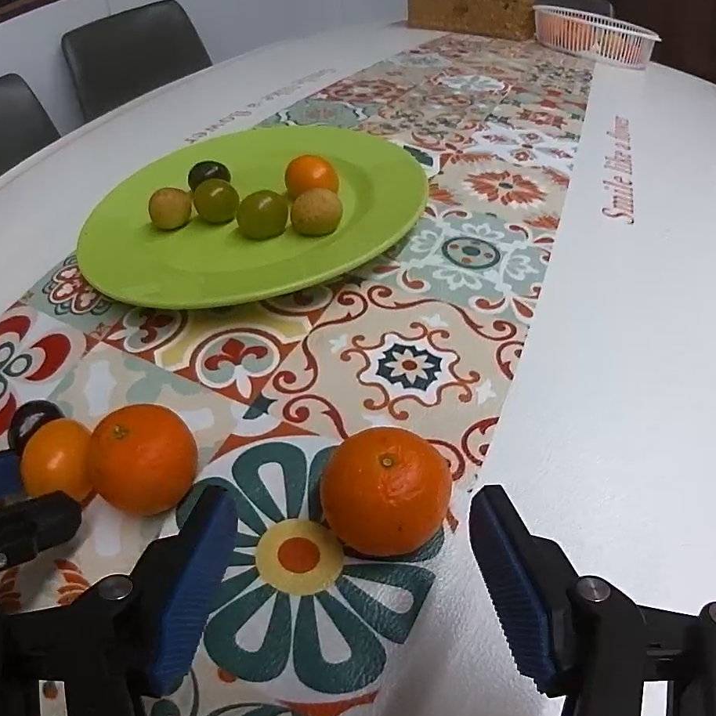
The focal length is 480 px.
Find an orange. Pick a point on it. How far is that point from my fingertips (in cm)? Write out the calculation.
Where the fingertips would meet: pixel (357, 496), depth: about 12.9 cm
Orange: pixel (383, 482), depth: about 13.1 cm
Forward = object depth - fingertip depth = 13.1 - 12.9 = 0.2 cm
Right of the fingertips: about 0.7 cm
Down from the fingertips: about -0.3 cm
Total distance = sqrt(forward^2 + right^2 + down^2) = sqrt(0.2^2 + 0.7^2 + (-0.3)^2) = 0.8 cm
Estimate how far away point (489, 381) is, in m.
0.193
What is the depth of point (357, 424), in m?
0.183
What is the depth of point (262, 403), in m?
0.192
